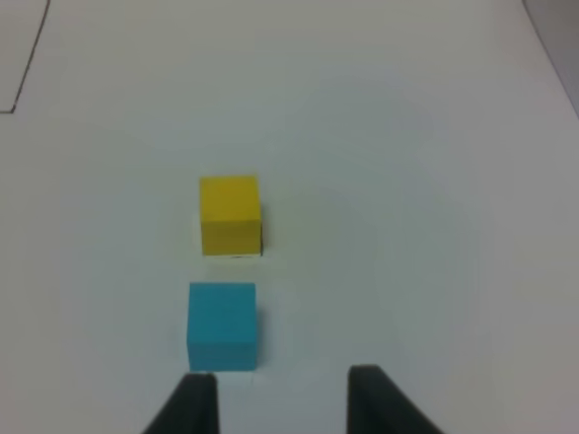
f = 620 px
the yellow cube at column 231, row 213 ahead of fingertips along the approach axis: 28.5 cm
the yellow cube at column 231, row 213 left/right of gripper: left
